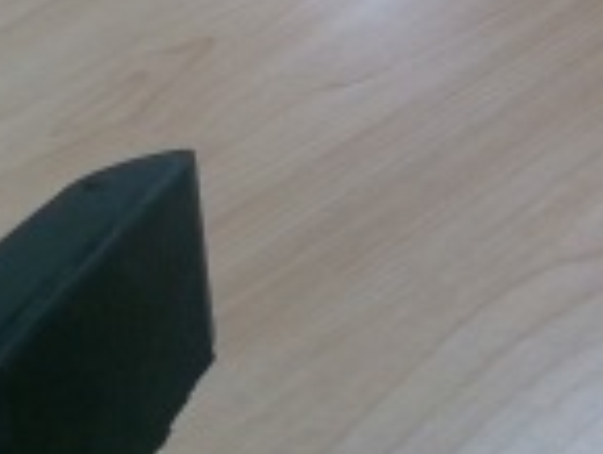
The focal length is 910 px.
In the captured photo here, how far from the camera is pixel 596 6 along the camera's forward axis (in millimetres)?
300

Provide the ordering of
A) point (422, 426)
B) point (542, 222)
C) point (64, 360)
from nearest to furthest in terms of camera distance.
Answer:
point (64, 360) < point (422, 426) < point (542, 222)

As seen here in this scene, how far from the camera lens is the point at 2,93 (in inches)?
13.03

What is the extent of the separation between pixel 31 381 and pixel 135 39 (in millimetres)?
279

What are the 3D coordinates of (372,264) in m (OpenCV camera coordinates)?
(0.020, 0.010, 0.257)

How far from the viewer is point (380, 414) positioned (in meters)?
0.230

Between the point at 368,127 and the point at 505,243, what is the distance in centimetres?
6.3

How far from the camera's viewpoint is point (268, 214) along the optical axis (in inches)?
10.81

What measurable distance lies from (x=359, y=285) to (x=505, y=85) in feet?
0.280

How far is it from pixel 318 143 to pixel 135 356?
0.208 meters

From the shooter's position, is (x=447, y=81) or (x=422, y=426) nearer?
(x=422, y=426)

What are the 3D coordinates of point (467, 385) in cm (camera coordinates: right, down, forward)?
(4.2, 4.0, 22.9)

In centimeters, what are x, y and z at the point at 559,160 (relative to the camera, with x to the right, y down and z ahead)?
(7.7, -2.0, 26.4)

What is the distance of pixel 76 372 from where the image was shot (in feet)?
0.247

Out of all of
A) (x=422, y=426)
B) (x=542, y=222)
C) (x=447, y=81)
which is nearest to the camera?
(x=422, y=426)

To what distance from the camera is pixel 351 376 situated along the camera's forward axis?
23.8cm

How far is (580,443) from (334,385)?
0.207ft

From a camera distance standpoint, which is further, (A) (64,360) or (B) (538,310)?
(B) (538,310)

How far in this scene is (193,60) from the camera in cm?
32.2

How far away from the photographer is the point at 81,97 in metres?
0.321

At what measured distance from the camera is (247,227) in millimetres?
273

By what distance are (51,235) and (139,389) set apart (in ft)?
0.051
